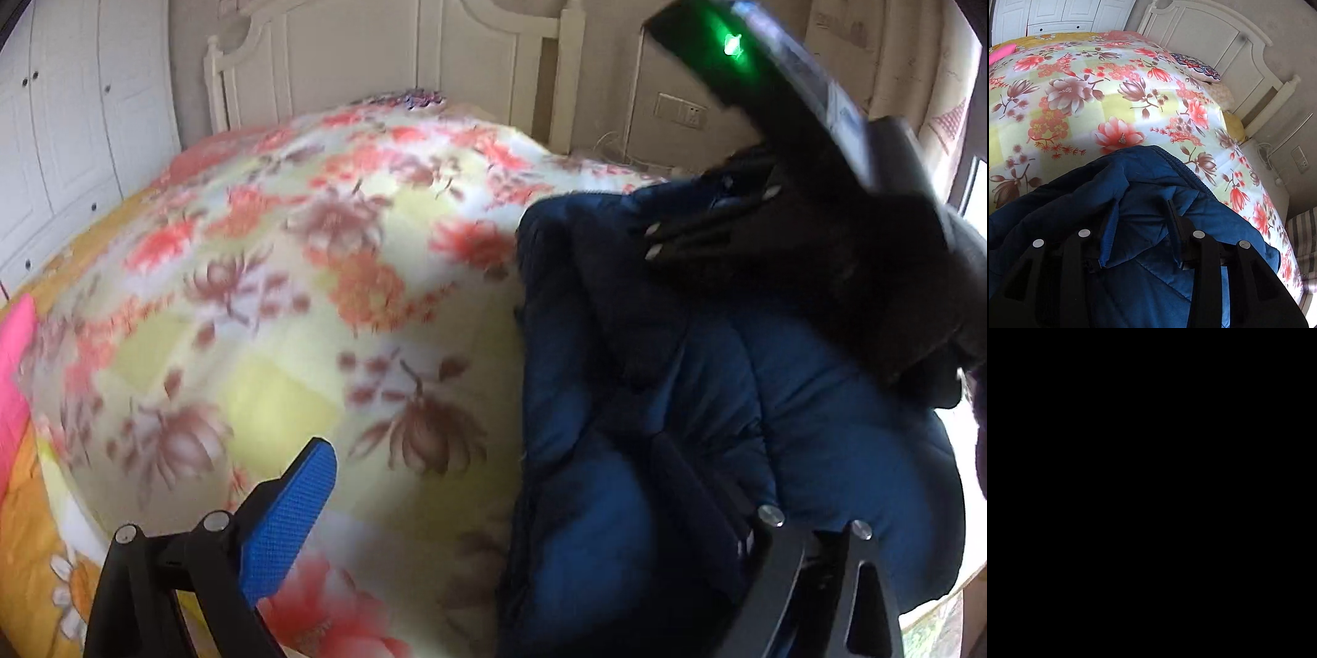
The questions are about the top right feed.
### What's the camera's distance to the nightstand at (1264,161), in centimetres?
75.5 cm

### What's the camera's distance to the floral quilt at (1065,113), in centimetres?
18.7 cm

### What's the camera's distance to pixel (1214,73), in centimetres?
75.9 cm

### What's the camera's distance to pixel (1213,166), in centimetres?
28.1 cm

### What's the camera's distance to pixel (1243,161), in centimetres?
34.7 cm

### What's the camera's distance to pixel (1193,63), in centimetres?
70.3 cm

